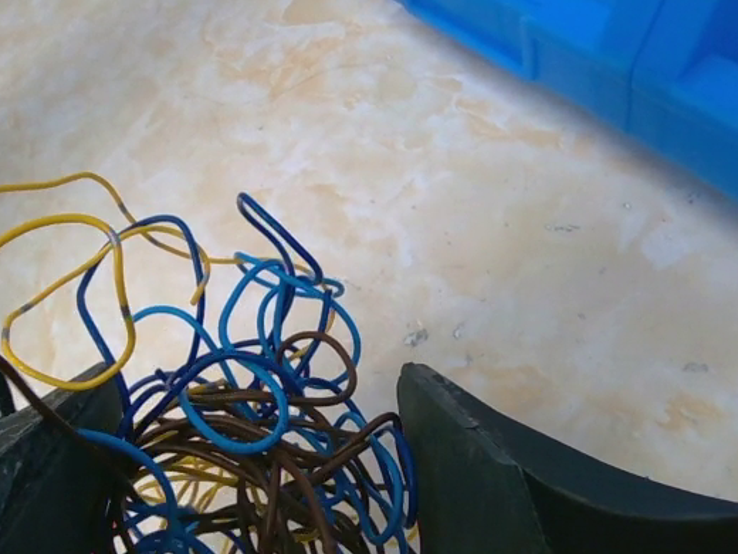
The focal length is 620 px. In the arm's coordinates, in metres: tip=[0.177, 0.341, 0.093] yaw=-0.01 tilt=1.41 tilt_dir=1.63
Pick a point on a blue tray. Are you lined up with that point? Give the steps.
Blue tray: at (707, 41)
Spot straight below the gripper: (364, 456)
Error right in the image ≈ 0.118 m
Error up in the image ≈ 0.076 m
Image right, in the arm's axes = (cos(yaw), sin(yaw)) = (cos(-0.01), sin(-0.01)) = (1.000, -0.010)
Image up, in the arm's axes = (-sin(yaw), cos(yaw)) = (0.010, 1.000)
Move = error right · image right + error up · image up = 0.118 · (1.000, -0.010) + 0.076 · (0.010, 1.000) = (0.119, 0.075) m
New position = tip + move = (0.177, 0.341) + (0.119, 0.075) = (0.296, 0.416) m
Length of the move = √(0.119² + 0.075²) = 0.141 m
Lined up (within 0.02 m)? 0.141 ≥ 0.02, so no
